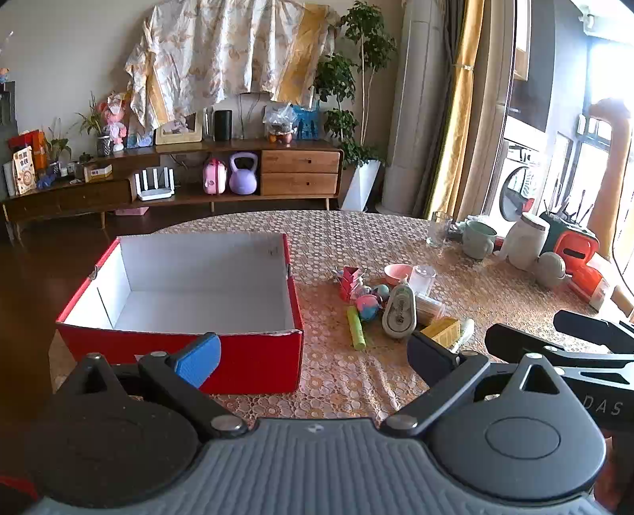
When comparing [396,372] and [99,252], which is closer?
[396,372]

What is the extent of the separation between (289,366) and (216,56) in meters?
1.86

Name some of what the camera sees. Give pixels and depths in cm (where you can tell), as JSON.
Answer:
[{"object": "small clear jar", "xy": [422, 277]}, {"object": "green marker", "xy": [356, 328], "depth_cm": 41.2}, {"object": "yellow carton", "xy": [441, 331], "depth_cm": 37.7}, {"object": "wooden sideboard", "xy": [198, 189], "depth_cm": 183.3}, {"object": "correction-tape dispenser", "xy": [400, 311], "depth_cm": 42.3}, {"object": "pink bowl", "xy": [397, 273]}]

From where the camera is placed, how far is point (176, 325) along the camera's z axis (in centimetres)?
39.5

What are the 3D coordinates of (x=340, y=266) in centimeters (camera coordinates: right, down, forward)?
(4.5, 1.7, 58.4)

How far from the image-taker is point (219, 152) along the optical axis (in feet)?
5.70

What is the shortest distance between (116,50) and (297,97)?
1.34 metres

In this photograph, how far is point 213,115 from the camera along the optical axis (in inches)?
67.32

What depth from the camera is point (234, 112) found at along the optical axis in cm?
180.7

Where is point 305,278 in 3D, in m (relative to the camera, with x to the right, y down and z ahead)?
(-0.021, 0.038, 0.539)

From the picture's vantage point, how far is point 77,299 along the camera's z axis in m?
0.27

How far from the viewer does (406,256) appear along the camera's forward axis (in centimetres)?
64.6

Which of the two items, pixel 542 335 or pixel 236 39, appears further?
pixel 236 39

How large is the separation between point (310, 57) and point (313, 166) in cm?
76.9

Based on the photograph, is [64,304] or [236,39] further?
[236,39]

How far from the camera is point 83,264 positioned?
1.29 m

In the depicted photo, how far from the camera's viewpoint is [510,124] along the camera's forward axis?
1.62 m

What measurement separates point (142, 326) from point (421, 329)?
1.391 feet
